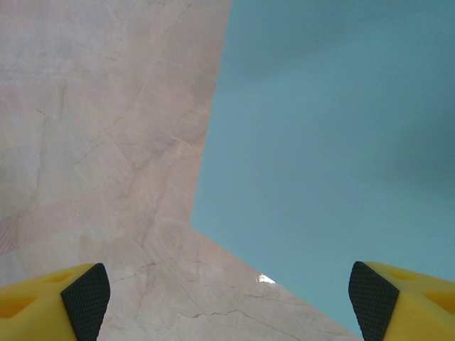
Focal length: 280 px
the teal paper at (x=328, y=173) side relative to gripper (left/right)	right
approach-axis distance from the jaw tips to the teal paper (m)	0.049
